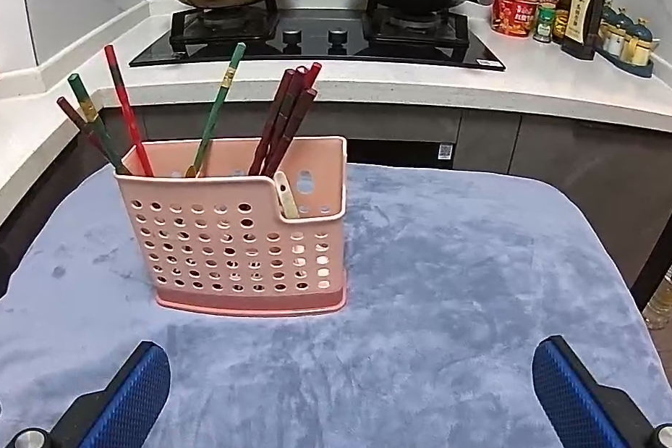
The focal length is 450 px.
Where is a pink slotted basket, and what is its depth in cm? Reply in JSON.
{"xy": [219, 245], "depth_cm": 35.2}
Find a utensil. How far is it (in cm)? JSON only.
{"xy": [227, 79], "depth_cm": 34.4}
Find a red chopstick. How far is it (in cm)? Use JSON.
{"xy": [111, 56], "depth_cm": 33.1}
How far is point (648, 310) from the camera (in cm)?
126.8
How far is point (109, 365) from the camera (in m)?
0.34
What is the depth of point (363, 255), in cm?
45.8
